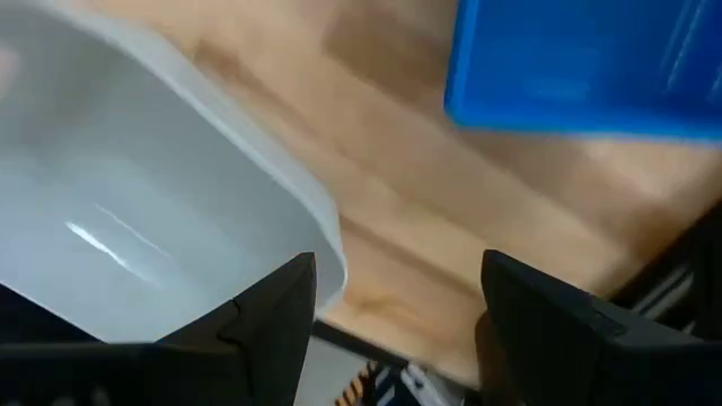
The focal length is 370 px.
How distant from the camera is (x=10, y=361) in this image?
0.114 ft

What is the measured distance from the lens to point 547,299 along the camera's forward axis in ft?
0.24

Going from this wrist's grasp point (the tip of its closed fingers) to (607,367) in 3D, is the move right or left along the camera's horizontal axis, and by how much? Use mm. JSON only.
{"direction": "right", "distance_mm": 28}

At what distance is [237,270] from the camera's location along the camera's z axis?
11.44 inches

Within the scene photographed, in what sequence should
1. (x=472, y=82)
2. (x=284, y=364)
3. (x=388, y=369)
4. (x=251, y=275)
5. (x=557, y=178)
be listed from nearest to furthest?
(x=284, y=364) < (x=472, y=82) < (x=557, y=178) < (x=251, y=275) < (x=388, y=369)

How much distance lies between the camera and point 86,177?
0.835 feet

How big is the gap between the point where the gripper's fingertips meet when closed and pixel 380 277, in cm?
19.4

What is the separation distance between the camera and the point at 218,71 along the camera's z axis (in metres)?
0.23

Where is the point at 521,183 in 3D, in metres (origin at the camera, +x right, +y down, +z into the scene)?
(0.111, -0.015, 0.264)

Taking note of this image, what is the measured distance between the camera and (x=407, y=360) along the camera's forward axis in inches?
13.40

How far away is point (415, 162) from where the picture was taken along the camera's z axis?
0.26 meters

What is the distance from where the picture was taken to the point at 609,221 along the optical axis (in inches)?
10.96

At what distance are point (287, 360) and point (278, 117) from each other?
19.1 cm

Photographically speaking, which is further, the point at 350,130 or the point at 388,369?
the point at 388,369

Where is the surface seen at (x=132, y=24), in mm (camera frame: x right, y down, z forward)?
(-140, -107, 215)

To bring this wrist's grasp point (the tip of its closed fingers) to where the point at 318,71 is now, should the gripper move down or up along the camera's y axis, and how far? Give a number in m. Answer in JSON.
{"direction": "up", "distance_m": 0.102}

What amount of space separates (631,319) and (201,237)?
274 millimetres

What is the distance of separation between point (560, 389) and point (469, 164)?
201mm

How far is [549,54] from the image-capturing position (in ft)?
0.74

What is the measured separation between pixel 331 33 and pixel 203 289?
21.8 cm

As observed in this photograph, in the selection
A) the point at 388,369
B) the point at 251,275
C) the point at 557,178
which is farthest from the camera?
the point at 388,369

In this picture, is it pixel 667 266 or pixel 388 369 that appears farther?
pixel 388 369

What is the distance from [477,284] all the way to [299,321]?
0.25m

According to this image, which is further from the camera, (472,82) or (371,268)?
(371,268)

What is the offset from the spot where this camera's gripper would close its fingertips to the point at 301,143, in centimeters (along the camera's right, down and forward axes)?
(-5.6, -5.9, 14.0)

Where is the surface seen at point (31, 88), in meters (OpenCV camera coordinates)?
(-0.214, -0.073, 0.230)

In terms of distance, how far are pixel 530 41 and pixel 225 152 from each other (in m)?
0.21
